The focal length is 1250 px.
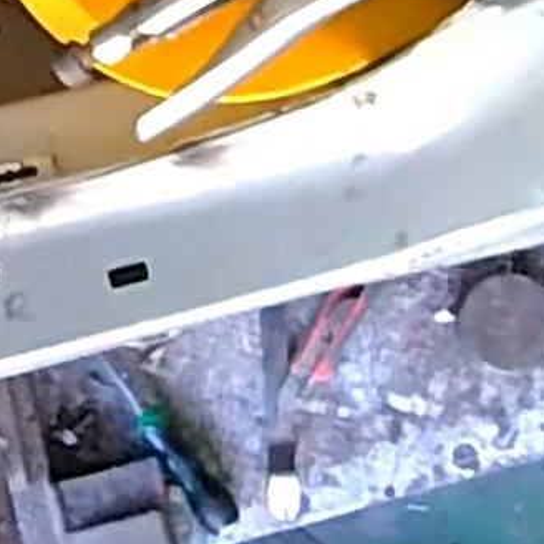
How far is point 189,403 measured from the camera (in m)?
1.07

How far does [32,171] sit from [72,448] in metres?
0.48

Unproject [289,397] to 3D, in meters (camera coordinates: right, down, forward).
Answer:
(0.014, 0.105, 1.069)

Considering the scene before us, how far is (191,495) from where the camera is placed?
103.9cm

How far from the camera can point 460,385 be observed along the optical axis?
1072 millimetres

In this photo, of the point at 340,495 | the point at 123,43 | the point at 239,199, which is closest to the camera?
the point at 123,43

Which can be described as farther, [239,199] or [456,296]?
[456,296]

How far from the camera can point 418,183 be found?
23.47 inches

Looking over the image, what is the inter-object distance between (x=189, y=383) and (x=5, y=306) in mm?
453

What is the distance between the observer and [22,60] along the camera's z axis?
755 mm

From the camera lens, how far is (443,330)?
107.7 centimetres

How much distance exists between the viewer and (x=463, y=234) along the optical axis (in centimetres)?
59.2

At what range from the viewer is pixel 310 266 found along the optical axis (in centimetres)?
61.0

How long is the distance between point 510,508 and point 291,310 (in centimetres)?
63.7

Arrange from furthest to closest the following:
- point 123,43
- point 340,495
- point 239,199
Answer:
1. point 340,495
2. point 239,199
3. point 123,43

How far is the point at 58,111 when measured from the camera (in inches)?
24.94

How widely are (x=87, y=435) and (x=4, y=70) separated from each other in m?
0.39

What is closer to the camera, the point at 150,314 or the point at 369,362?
the point at 150,314

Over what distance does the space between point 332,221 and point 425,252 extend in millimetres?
47

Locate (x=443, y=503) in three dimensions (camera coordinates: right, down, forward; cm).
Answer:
(20.8, 28.1, 157.4)

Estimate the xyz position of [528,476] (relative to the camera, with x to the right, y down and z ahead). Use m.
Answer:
(0.313, 0.249, 1.584)

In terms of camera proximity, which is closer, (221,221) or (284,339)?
(221,221)

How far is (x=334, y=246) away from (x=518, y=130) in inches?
4.10
